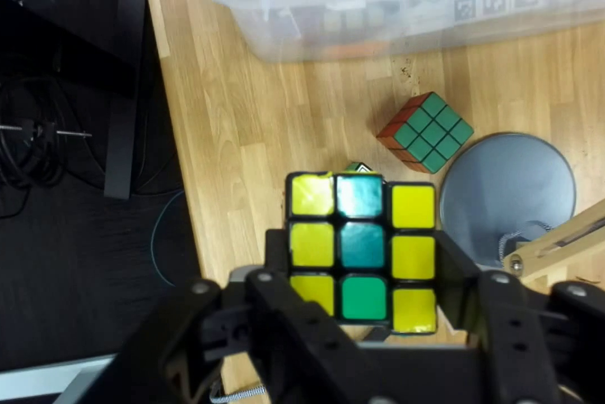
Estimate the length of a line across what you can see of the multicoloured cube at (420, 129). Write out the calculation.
Real size ≈ 6.8 cm
Opposite edges: (400, 111), (451, 157)
Size in pixels = √((451 − 400)² + (157 − 111)²) = 69 px
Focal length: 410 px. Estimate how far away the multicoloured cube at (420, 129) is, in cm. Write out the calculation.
Depth = focal length × real size ÷ size in pixels = 410 × 6.8 ÷ 69 = 40.4 cm
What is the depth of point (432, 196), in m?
0.156
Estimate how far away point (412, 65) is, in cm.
43.6
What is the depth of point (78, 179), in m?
1.167
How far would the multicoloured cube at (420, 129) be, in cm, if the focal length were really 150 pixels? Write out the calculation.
Depth = focal length × real size ÷ size in pixels = 150 × 6.8 ÷ 69 = 14.8 cm
